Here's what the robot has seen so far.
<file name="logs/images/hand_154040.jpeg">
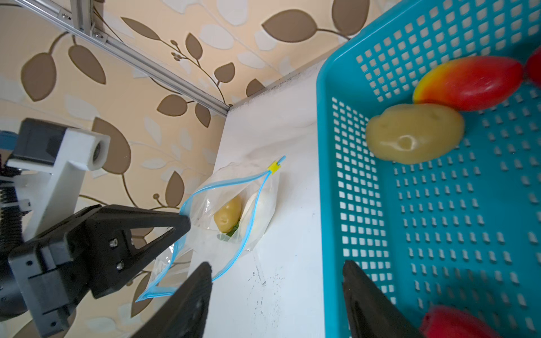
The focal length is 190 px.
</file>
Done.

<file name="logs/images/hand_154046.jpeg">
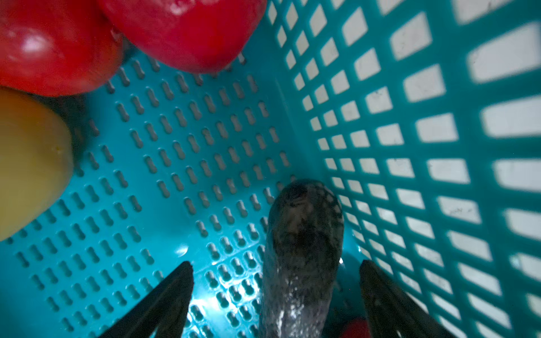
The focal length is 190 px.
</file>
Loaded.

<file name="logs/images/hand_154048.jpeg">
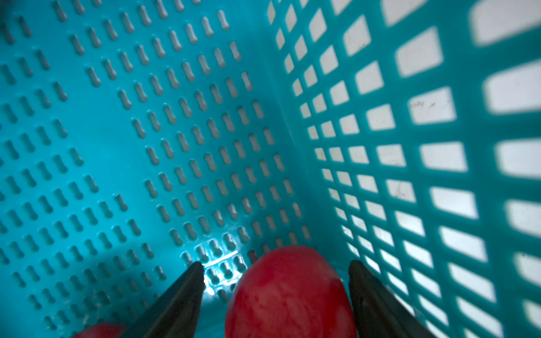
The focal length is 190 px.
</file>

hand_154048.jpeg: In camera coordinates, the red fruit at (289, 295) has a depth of 7 centimeters.
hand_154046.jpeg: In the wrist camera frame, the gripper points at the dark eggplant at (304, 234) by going up.
